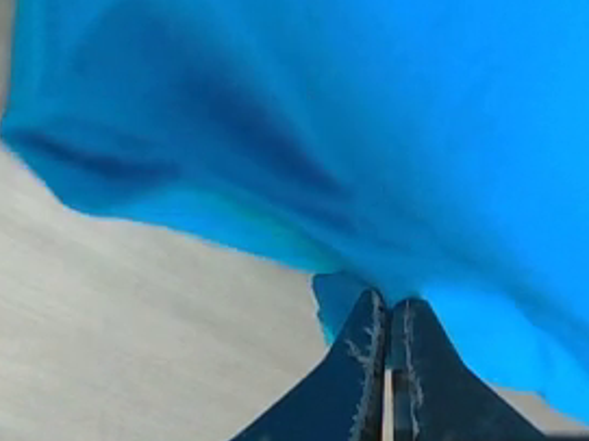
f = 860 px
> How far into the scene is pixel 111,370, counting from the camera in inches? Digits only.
12.0
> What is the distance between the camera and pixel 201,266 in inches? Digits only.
11.9
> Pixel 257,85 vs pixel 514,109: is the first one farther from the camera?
No
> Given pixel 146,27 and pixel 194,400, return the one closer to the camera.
pixel 146,27
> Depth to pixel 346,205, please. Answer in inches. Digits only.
12.4
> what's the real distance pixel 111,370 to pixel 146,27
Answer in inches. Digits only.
4.7
